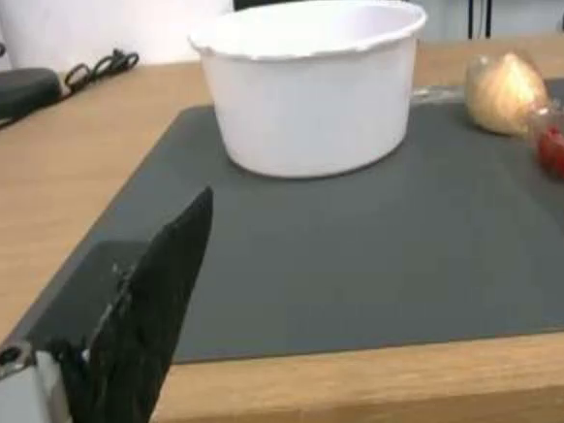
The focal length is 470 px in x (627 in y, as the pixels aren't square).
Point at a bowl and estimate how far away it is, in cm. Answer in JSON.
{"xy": [308, 78], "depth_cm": 39.0}
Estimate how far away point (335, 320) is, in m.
0.29
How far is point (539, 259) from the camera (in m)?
0.32
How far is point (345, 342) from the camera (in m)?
0.28
